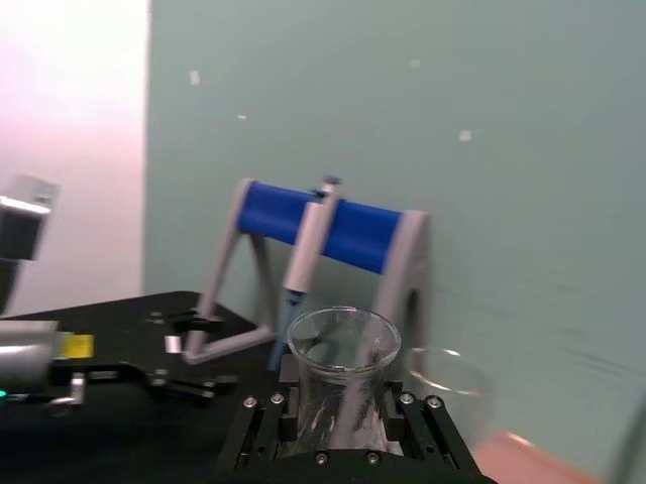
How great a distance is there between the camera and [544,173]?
1.297 feet

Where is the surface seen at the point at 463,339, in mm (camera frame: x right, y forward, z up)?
(169, 468, -115)

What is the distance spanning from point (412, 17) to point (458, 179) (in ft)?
0.69

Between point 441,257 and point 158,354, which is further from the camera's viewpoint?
point 441,257

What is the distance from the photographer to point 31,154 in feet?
2.77

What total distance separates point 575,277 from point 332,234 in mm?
250

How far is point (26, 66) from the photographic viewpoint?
2.636 ft

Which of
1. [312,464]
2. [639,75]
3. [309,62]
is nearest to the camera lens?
[312,464]

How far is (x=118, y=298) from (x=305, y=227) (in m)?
0.80

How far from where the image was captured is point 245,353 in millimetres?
625

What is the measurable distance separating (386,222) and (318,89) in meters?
0.28

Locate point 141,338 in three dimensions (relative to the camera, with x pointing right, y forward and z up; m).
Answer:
(-0.163, 0.360, -0.088)

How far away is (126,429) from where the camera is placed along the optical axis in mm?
423

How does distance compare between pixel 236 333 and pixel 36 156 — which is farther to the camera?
pixel 36 156

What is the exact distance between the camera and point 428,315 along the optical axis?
49.7 centimetres

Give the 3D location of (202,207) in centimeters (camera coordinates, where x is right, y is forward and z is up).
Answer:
(-24.8, 83.4, 7.4)

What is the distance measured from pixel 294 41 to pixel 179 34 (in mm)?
367

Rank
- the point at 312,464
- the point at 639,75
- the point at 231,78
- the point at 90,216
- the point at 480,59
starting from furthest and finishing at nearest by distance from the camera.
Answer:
the point at 90,216, the point at 231,78, the point at 480,59, the point at 639,75, the point at 312,464

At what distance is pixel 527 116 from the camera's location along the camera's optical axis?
0.40 metres

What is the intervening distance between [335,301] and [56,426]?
0.37m

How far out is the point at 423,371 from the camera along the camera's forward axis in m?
0.45

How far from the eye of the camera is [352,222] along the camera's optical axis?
445mm

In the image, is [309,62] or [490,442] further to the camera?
[309,62]
